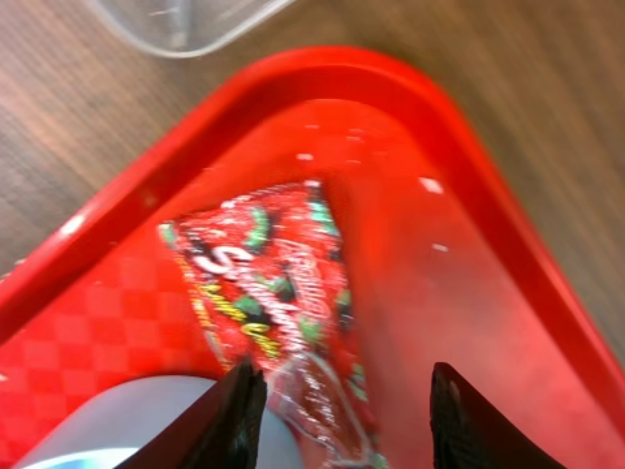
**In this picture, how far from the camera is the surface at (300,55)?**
113 mm.

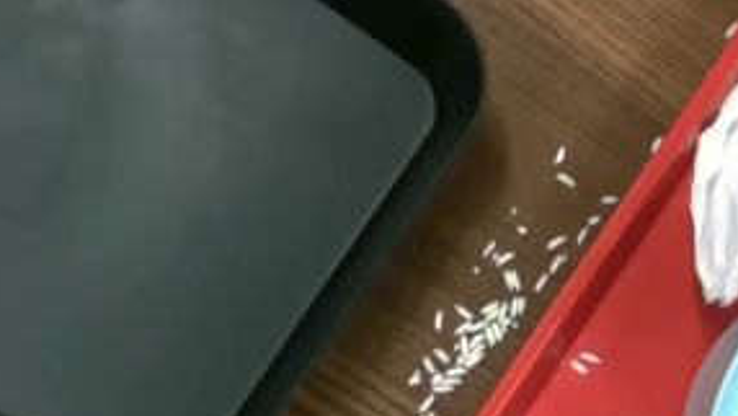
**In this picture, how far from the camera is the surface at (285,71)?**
259 mm.

